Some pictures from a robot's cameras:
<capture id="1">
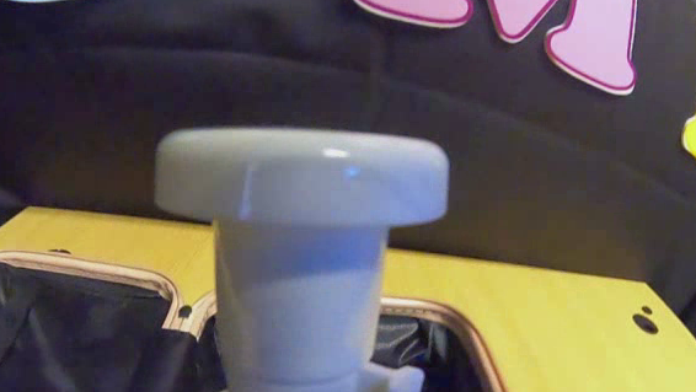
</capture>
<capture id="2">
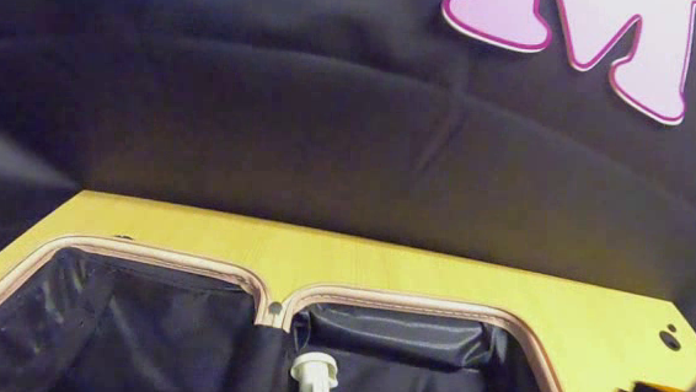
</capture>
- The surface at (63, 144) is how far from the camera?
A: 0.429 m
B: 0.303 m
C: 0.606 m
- A
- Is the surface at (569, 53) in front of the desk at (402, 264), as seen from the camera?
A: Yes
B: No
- A
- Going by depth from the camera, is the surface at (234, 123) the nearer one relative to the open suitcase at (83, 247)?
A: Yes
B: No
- B
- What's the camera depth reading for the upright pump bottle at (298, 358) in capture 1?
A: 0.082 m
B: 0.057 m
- B
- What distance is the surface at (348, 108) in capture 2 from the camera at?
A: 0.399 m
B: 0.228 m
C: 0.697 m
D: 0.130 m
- A
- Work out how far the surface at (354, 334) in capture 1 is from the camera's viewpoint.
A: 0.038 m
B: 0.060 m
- B
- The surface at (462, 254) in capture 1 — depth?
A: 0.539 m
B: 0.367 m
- A
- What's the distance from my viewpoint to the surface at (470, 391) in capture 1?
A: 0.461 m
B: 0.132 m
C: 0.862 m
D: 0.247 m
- D
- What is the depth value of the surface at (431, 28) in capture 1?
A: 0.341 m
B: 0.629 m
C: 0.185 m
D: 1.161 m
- A
